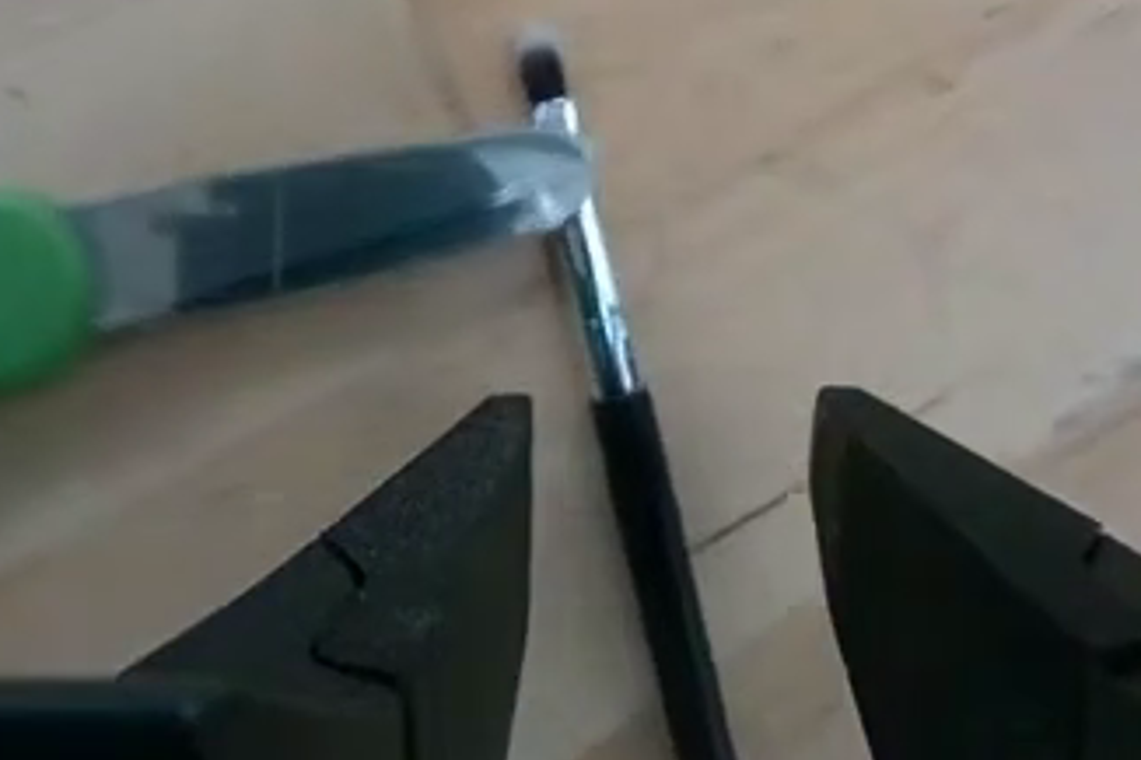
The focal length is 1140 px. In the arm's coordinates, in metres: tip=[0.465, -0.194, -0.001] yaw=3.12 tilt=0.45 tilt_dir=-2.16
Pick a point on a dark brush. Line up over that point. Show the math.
Dark brush: pixel (617, 387)
Going straight down, the gripper lands at: (651, 425)
Error right in the picture ≈ -0.003 m
Error up in the picture ≈ 0.004 m
Picture right, in the arm's axes = (cos(yaw), sin(yaw)) = (cos(3.12), sin(3.12)) = (-1.000, 0.022)
Picture up, in the arm's axes = (-sin(yaw), cos(yaw)) = (-0.022, -1.000)
Move = error right · picture right + error up · picture up = -0.003 · (-1.000, 0.022) + 0.004 · (-0.022, -1.000) = (0.003, -0.004) m
Goal = tip + move = (0.465, -0.194) + (0.003, -0.004) = (0.468, -0.198) m
Length of the move = √(0.003² + (-0.004)²) = 0.005 m
Lined up before moving (within 0.02 m)? 0.005 < 0.02, so yes
